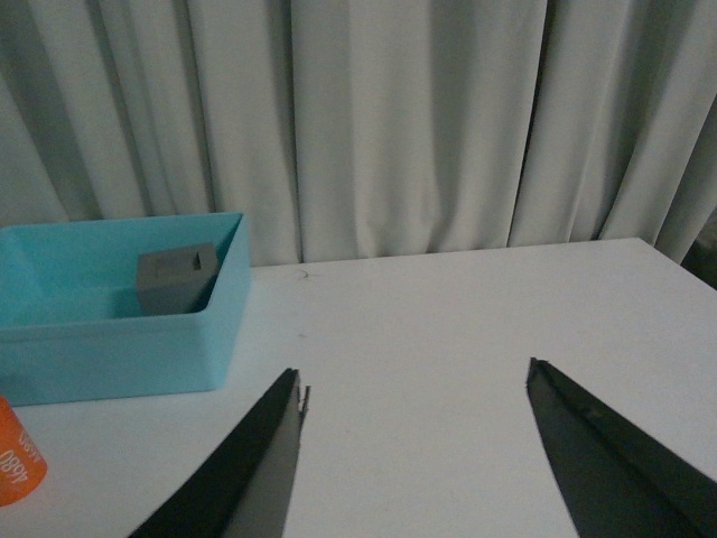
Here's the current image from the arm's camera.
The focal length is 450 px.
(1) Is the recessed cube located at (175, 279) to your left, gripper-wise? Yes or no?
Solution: yes
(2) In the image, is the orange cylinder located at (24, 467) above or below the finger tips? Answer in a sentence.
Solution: In the image, the orange cylinder located at (24, 467) is below the finger tips.
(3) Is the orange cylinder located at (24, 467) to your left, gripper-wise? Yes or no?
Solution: yes
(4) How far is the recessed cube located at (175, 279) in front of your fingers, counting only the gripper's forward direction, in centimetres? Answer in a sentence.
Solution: The approach-axis offset between the TCP and the recessed cube located at (175, 279) is 34.8 cm.
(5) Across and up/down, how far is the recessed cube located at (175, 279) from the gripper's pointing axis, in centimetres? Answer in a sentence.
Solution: To center the recessed cube located at (175, 279) on the tool axis, the gripper moves 21.3 cm left and 18.3 cm down.
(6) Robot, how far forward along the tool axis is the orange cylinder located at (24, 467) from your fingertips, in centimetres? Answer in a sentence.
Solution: Depth-wise, along the approach, the orange cylinder located at (24, 467) lies in front of the fingers by 15.8 cm.
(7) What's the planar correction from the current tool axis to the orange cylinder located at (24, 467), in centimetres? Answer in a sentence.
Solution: To line the gripper up with the orange cylinder located at (24, 467) in its own frame, it should move 28.4 cm left and 25.0 cm down.
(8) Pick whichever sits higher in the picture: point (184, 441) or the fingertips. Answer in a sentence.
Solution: The fingertips are higher in the picture.
